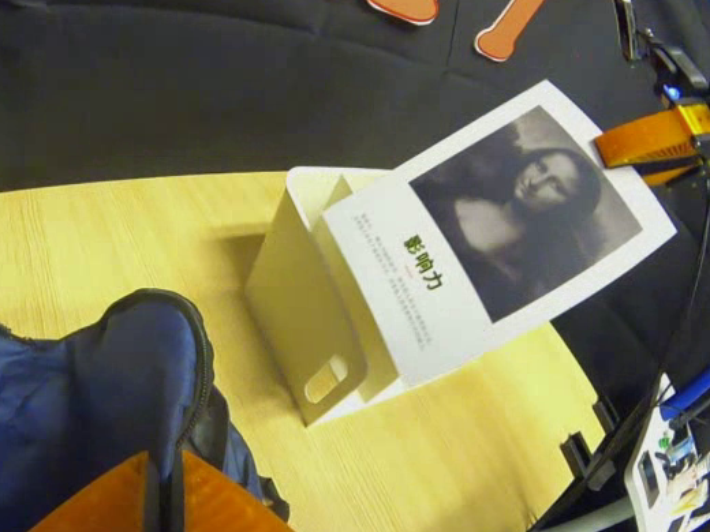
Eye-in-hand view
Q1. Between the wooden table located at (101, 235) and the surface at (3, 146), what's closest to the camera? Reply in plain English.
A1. Checking the wooden table located at (101, 235) against the surface at (3, 146), the one with less depth is the surface at (3, 146).

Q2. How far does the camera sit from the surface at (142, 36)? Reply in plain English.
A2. From the viewpoint of this photo, the surface at (142, 36) is 37.7 cm away.

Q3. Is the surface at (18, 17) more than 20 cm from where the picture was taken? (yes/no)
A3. yes

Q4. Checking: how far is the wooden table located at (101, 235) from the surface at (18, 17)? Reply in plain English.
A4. As the crow flies, the wooden table located at (101, 235) to the surface at (18, 17) is 34.1 cm.

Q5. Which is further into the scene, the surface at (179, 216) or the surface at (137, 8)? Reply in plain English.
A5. Of the two, the surface at (179, 216) and the surface at (137, 8), the farther is the surface at (179, 216).

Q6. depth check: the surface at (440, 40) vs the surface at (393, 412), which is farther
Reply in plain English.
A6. Seen from the camera, of the surface at (440, 40) and the surface at (393, 412) the further one is the surface at (440, 40).

